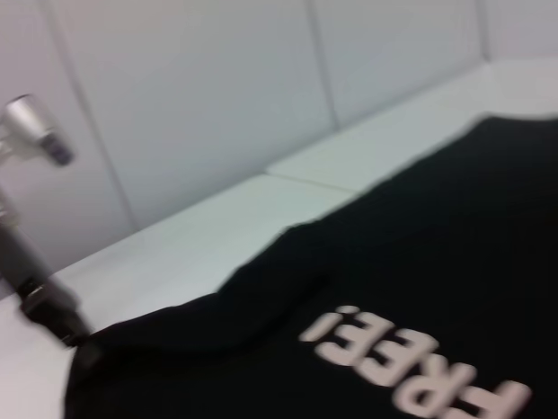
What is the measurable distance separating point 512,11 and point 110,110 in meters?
0.786

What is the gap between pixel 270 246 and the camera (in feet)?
2.010

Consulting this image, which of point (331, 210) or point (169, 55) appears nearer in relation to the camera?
point (331, 210)

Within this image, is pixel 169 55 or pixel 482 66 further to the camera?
pixel 482 66

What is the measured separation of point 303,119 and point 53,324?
0.602 metres

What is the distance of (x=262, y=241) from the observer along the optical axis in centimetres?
65.0

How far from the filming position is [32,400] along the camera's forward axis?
0.495 m

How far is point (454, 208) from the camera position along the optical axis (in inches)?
22.72

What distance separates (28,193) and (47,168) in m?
0.045

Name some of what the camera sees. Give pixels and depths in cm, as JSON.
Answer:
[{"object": "white wall", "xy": [215, 95], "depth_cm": 88.9}, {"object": "shirt", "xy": [420, 266], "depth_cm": 48.8}]

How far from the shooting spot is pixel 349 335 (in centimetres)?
42.6

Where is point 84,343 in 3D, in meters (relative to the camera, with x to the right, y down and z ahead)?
(-0.180, 0.124, 0.508)

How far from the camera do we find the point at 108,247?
31.27 inches

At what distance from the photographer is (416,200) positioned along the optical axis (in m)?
0.619

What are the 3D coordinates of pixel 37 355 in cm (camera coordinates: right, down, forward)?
(-24.9, 15.1, 56.7)

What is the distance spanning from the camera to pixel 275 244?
0.618m

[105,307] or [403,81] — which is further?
[403,81]

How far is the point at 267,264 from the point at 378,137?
1.330 ft
